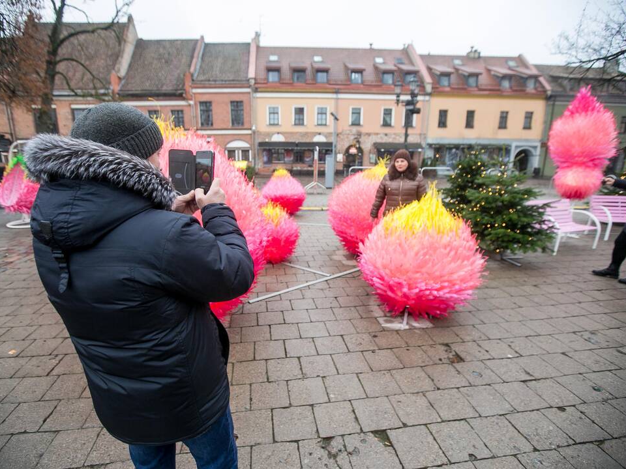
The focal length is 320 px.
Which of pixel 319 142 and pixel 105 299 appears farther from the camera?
pixel 319 142

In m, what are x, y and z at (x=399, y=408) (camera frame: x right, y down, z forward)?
(0.63, 1.28, 2.42)

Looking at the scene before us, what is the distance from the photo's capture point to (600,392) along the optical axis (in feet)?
8.71

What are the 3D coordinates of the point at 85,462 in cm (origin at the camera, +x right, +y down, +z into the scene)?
(-138, 138, 190)

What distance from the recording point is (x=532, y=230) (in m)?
5.44

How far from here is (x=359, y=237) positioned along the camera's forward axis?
566 cm

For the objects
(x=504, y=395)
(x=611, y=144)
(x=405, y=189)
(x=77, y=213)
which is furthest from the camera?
(x=611, y=144)

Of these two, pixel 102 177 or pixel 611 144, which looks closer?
pixel 102 177

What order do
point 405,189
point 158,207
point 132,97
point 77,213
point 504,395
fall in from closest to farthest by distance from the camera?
point 77,213, point 158,207, point 504,395, point 405,189, point 132,97

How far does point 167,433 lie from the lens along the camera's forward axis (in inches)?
49.1

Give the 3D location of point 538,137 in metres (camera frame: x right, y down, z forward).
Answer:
(21.39, -9.23, 32.01)

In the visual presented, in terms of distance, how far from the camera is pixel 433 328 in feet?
11.8

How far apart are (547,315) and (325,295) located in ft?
8.59

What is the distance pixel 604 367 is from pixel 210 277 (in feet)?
11.8

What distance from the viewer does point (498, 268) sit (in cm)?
562

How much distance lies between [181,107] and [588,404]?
32.3 metres

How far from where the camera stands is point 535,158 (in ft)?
106

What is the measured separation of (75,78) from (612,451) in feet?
120

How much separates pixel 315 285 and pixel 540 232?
147 inches

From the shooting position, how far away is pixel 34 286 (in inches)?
178

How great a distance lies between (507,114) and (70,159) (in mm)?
37751

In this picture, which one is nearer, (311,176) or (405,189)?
(405,189)

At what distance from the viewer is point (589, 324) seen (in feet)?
12.2
